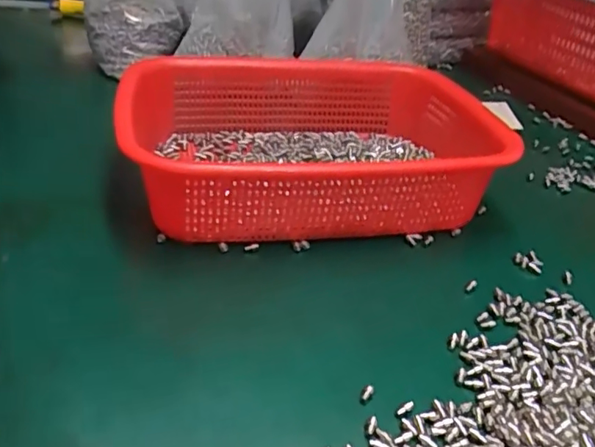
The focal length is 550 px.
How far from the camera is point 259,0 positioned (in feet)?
1.88

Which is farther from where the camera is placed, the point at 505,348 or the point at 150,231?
the point at 150,231

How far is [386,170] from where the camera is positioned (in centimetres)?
35.4

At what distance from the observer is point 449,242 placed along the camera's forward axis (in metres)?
0.41

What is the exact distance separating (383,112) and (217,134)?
6.42 inches

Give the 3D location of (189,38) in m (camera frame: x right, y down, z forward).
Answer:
(-0.116, -0.199, 0.595)

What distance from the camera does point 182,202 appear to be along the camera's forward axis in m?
0.35

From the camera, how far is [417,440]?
0.26 m

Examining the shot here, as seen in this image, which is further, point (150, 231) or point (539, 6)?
point (539, 6)

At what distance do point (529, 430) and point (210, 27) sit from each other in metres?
0.49

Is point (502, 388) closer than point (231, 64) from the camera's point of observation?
Yes

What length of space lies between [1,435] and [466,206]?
1.070 feet

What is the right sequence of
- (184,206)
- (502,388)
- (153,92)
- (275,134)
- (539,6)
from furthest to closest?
(539,6)
(275,134)
(153,92)
(184,206)
(502,388)

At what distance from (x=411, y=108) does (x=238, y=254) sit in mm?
251

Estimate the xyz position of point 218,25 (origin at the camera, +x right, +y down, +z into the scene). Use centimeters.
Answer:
(-8.6, -21.6, 60.2)

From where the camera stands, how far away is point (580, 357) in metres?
0.32

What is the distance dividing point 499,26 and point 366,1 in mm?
278

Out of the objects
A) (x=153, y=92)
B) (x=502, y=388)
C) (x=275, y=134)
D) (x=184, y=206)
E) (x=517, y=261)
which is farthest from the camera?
(x=275, y=134)

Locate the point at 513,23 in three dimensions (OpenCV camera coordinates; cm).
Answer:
(27.0, -25.1, 69.3)

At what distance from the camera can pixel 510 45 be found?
2.279 ft

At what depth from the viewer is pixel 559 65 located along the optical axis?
631mm

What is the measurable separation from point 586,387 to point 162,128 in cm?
37.4

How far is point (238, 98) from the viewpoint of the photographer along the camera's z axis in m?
0.51
